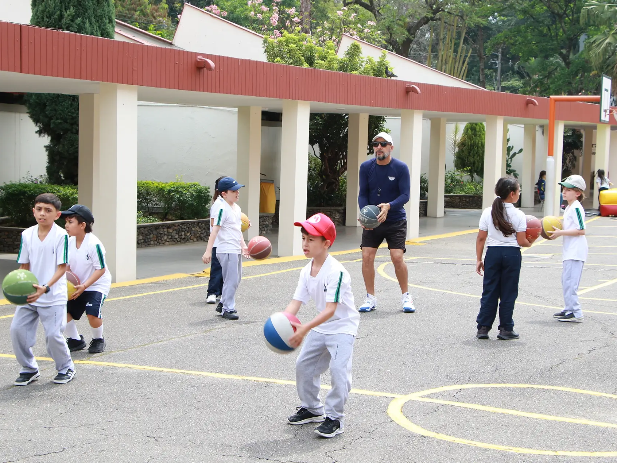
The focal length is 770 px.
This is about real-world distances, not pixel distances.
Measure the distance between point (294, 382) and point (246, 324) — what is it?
235 centimetres

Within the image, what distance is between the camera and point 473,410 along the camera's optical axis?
5.67 meters

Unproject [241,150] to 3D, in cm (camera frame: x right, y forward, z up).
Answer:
(-151, 1725, 183)

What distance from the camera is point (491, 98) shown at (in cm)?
2013

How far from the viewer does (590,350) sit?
24.8 feet

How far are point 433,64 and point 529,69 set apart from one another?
387 inches

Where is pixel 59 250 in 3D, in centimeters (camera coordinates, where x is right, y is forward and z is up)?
(-200, 622, -16)

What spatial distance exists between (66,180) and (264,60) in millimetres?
9554

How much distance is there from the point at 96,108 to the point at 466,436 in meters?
11.1

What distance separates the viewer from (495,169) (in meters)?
20.9

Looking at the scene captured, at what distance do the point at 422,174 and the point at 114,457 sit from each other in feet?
83.0

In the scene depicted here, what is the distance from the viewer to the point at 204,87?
1265 cm

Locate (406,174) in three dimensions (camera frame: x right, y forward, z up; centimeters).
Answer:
(117, 912, 67)

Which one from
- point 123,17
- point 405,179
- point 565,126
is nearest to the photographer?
point 405,179

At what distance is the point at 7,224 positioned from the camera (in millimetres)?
16409

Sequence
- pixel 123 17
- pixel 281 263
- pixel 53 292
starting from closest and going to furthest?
pixel 53 292, pixel 281 263, pixel 123 17

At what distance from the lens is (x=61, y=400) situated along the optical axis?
5.86 metres

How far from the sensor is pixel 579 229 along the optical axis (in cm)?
891

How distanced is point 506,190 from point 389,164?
1.84m

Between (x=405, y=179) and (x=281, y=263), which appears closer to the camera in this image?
(x=405, y=179)

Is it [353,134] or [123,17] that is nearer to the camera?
[353,134]

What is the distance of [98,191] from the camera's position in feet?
39.3

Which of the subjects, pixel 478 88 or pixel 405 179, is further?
pixel 478 88
